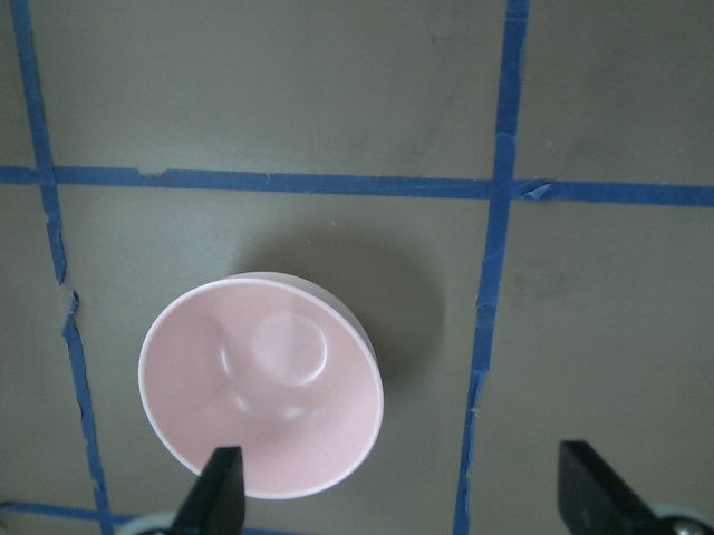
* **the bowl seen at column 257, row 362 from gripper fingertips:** 15.3 centimetres
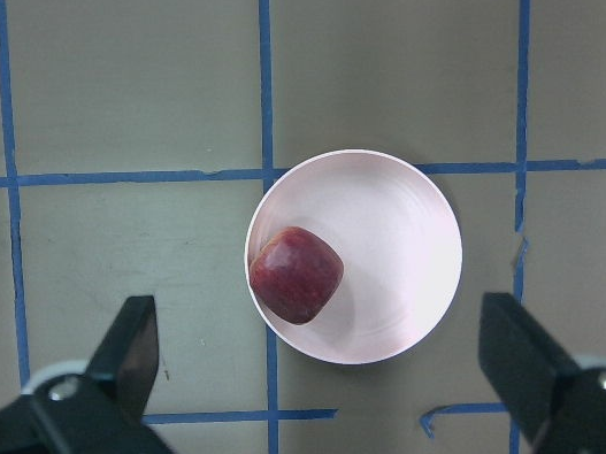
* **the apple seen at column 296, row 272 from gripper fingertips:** 27.8 centimetres
